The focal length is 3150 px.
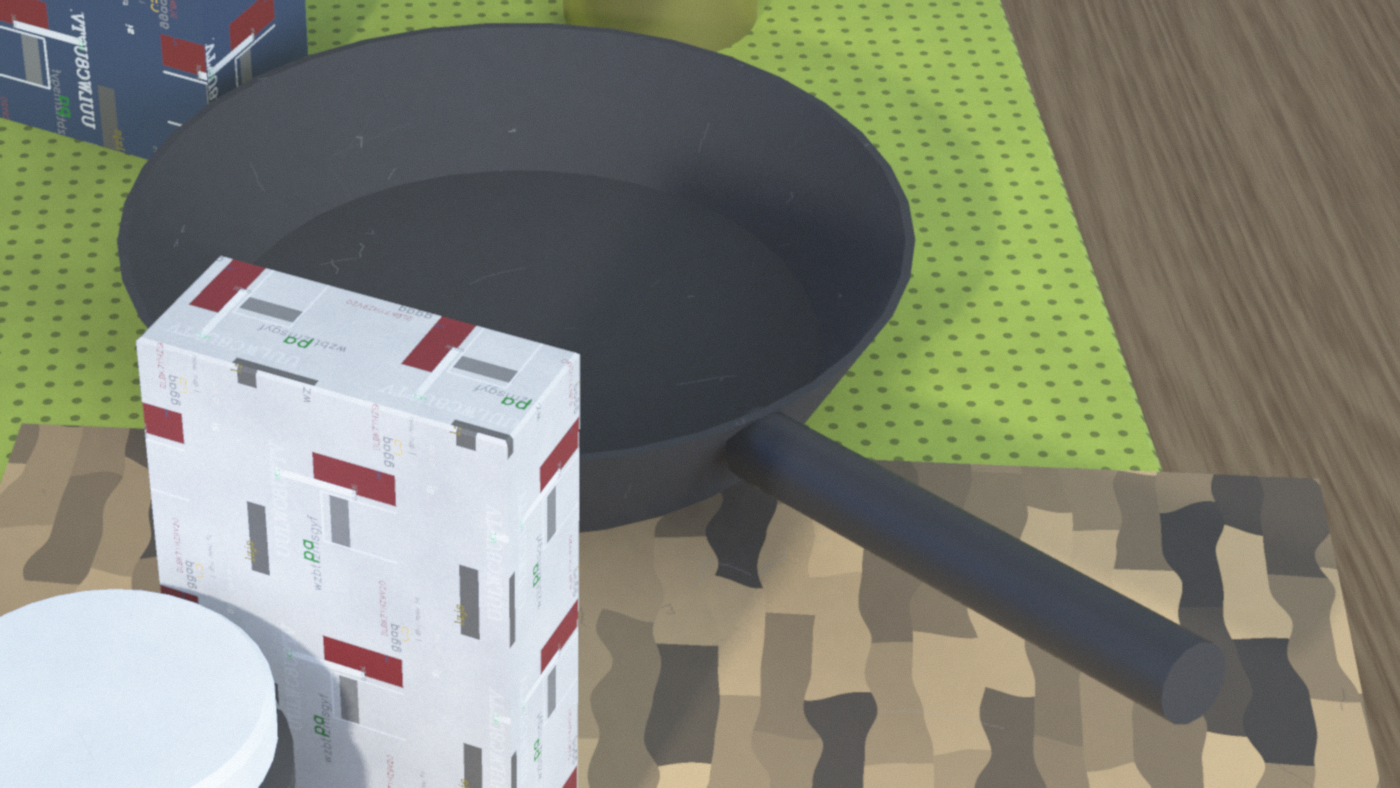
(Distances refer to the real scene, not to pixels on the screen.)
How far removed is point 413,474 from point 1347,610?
136.2 centimetres

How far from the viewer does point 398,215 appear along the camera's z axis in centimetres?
102.8

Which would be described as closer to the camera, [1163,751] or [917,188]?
[1163,751]

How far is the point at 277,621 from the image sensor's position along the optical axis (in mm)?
727

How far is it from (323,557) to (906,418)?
288 millimetres

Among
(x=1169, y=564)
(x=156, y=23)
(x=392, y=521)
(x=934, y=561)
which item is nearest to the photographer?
(x=392, y=521)

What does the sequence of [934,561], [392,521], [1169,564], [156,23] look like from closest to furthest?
1. [392,521]
2. [934,561]
3. [1169,564]
4. [156,23]

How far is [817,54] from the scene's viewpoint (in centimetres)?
112.7

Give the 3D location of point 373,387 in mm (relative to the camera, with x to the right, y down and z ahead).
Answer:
(-71, -1, 681)

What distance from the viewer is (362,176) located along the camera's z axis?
103.6 cm

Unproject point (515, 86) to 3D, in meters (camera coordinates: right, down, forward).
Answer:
(-0.061, -0.102, 1.048)

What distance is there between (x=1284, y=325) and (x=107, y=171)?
51.25 inches

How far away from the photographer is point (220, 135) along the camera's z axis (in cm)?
100.1

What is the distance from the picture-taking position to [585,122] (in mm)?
1049

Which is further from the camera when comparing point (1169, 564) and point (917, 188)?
point (917, 188)

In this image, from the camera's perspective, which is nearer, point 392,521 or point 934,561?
point 392,521

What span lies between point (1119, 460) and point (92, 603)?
0.345 m

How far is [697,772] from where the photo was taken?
0.827 m

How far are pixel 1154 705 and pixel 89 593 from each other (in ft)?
0.835

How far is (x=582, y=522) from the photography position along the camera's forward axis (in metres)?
0.898

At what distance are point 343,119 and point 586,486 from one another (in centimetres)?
21.3

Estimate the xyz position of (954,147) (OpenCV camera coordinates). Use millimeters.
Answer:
(87, -84, 1079)

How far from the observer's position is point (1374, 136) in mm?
2409
